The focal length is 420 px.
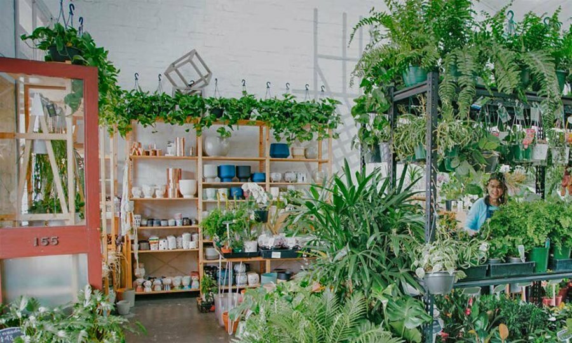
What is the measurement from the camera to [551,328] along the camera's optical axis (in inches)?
113

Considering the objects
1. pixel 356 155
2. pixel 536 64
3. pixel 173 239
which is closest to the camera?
pixel 536 64

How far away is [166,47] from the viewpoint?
5789mm

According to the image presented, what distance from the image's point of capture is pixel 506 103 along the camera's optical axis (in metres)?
2.59

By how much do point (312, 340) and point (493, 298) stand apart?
5.61 feet

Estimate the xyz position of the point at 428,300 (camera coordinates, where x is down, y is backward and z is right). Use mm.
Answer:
(643, -2082, 710)

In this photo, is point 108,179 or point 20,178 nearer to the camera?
point 20,178

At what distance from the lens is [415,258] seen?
2098 millimetres

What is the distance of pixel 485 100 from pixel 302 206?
1.16 meters

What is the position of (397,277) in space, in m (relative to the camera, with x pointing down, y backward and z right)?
(0.54, -2.12, 0.57)

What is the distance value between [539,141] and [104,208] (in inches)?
159

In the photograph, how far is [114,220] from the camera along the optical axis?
5207 mm

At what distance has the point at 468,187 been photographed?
2.36m

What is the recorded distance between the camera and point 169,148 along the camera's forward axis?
545 cm

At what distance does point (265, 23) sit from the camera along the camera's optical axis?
6.14 m

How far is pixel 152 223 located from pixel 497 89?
14.4ft

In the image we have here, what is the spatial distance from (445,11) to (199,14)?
4.55m

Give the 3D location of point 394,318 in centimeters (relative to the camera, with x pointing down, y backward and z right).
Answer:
(72, -204, 53)

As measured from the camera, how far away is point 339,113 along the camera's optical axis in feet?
21.1

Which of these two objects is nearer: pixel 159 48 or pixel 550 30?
pixel 550 30

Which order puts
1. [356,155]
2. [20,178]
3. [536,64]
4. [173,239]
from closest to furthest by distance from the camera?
[536,64] → [20,178] → [173,239] → [356,155]

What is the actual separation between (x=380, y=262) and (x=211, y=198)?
3563 mm
